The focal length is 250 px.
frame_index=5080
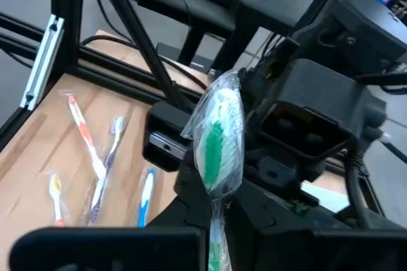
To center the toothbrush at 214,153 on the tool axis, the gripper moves 3 mm to the left and 21 mm up.
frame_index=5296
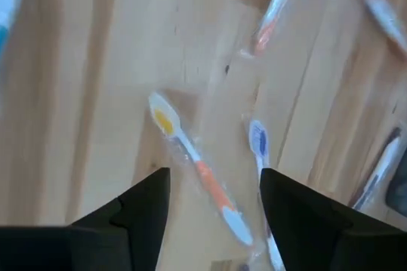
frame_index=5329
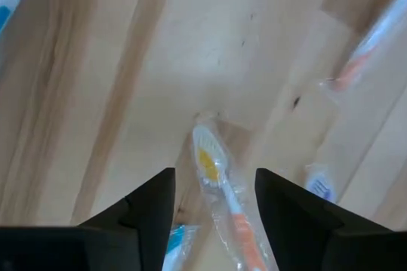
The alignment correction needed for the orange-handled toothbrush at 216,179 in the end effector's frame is 4 mm to the right and 19 mm down.
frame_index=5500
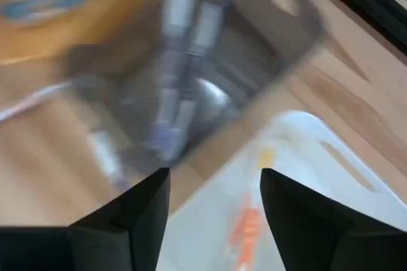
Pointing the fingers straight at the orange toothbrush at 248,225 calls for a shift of 48 mm to the right and 123 mm down.
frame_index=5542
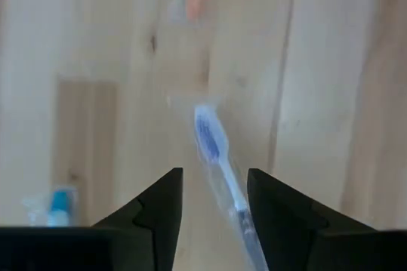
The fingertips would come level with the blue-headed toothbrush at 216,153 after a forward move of 36 mm.
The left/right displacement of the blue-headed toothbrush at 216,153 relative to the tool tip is 4 mm to the right.
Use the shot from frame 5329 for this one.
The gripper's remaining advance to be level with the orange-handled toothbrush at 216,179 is 31 mm.
